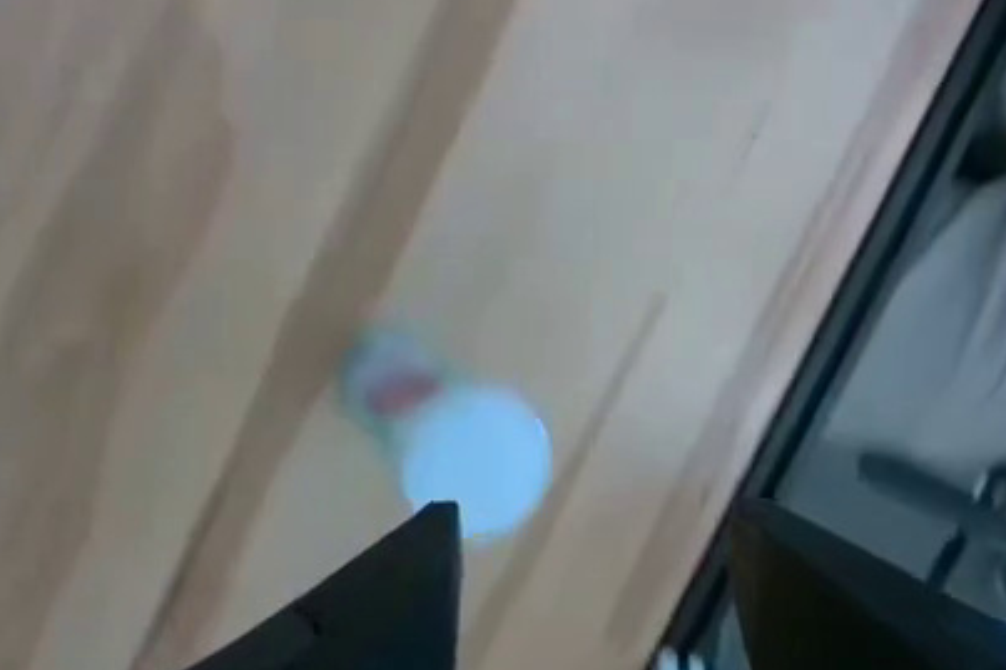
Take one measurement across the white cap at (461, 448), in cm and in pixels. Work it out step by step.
Actual span ≈ 2.7 cm
Endpoints: (423, 409), (528, 515)
Span in the image = √((528 − 423)² + (515 − 409)²) = 149 px
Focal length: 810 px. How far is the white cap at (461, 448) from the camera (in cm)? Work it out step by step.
Distance = focal length × actual span ÷ span in the image = 810 × 2.7 ÷ 149 = 14.7 cm
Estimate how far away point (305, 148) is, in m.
0.170
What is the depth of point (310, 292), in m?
0.178
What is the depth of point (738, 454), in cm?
24.5
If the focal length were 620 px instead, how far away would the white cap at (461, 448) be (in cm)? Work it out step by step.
Distance = focal length × actual span ÷ span in the image = 620 × 2.7 ÷ 149 = 11.2 cm
